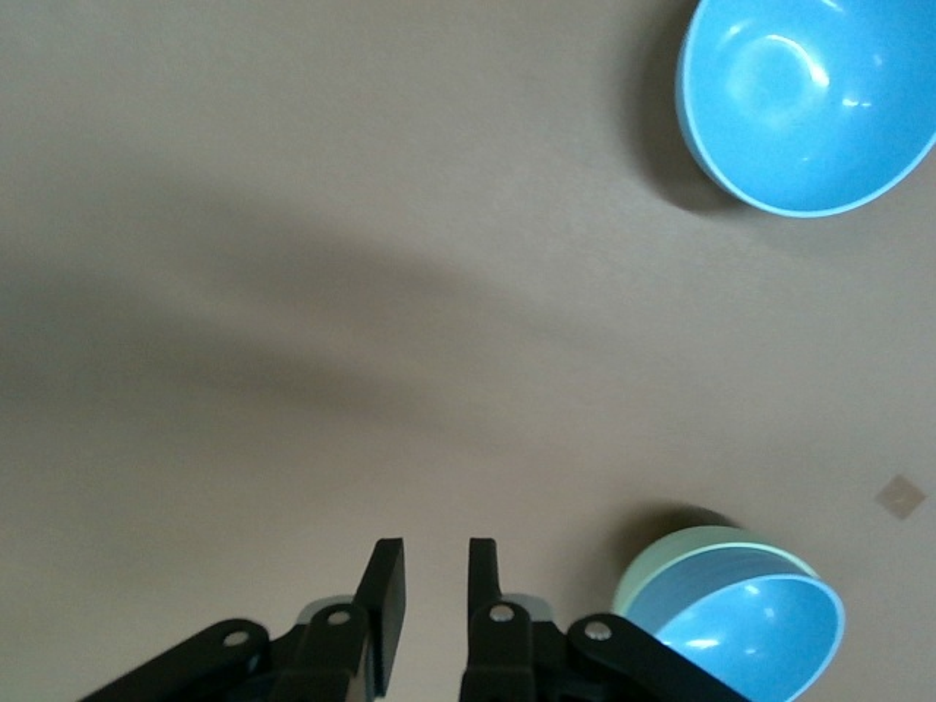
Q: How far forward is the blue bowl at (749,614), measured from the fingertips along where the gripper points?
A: 0.192m.
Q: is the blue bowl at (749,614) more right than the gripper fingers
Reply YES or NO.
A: YES.
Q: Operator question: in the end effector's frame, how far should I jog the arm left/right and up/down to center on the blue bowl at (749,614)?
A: 0.190m to the right; 0.123m down.
